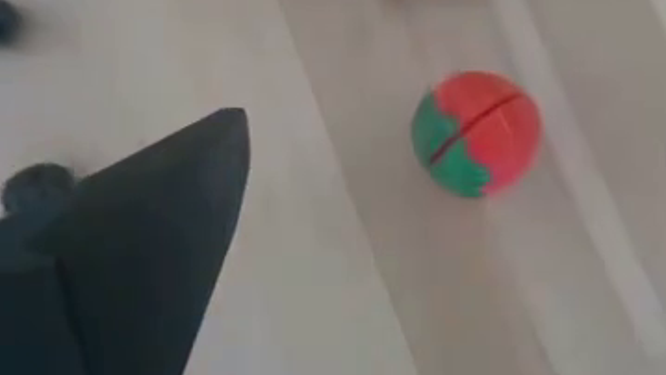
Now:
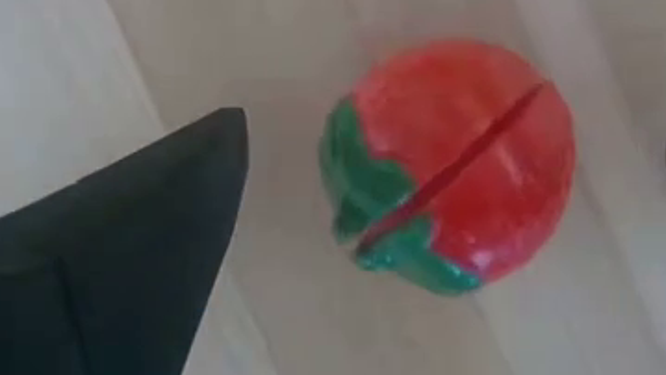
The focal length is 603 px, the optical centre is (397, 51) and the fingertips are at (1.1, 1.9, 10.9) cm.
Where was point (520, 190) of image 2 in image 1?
[509, 134]
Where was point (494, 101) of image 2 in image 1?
[496, 93]
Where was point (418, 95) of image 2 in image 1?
[459, 89]
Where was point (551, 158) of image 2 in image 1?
[526, 125]
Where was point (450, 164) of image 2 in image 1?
[474, 117]
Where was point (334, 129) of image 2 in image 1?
[419, 107]
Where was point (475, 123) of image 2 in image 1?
[486, 100]
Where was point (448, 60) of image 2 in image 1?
[473, 77]
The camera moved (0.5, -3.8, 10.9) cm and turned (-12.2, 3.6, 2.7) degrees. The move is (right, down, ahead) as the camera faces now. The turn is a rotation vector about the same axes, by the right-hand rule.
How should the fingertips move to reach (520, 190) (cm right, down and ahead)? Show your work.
In image 1: (509, 134)
Lens distortion: small
Corrected for the turn = (509, 134) rotated by (12.2, -3.6, -2.7) degrees = (470, 0)
Parallax in y = 0 - 190 = -190 px
Pixels from centre = 0 - 51 = -51 px
Depth = (focal length × move down - pixels from centre × move ahead) / parallax = (603 × (-3.8) - (-51) × 10.9) / (-190) = (-2291.4 - (-555.9)) / (-190) = -1735.5 / (-190) = 9.1 cm
Right of the camera = (x - centre x) × depth / focal length = (520 - 397) × 9.1 / 603 = 1.9 cm
Down from the camera = (y - centre y) × depth / focal length = (190 - 51) × 9.1 / 603 = 2.1 cm
Offset = (right, down, depth) - fingertips = (1.9, 2.1, 9.1) - (1.1, 1.9, 10.9) = (0.8, 0.2, -1.8) cm
Is that point where the fingertips would close? yes
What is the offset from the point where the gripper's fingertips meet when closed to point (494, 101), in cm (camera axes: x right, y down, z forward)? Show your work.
In image 1: (496, 93)
Lens distortion: small
Corrected for the turn = (496, 93) rotated by (12.2, -3.6, -2.7) degrees = (457, -40)
Parallax in y = -40 - 101 = -141 px
Pixels from centre = -40 - 51 = -91 px
Depth = (focal length × move down - pixels from centre × move ahead) / parallax = (603 × (-3.8) - (-91) × 10.9) / (-141) = (-2291.4 - (-991.9)) / (-141) = -1299.5 / (-141) = 9.2 cm
Right of the camera = (x - centre x) × depth / focal length = (494 - 397) × 9.2 / 603 = 1.5 cm
Down from the camera = (y - centre y) × depth / focal length = (101 - 51) × 9.2 / 603 = 0.8 cm
Offset = (right, down, depth) - fingertips = (1.5, 0.8, 9.2) - (1.1, 1.9, 10.9) = (0.4, -1.1, -1.7) cm
Is that point where the fingertips would close? maybe
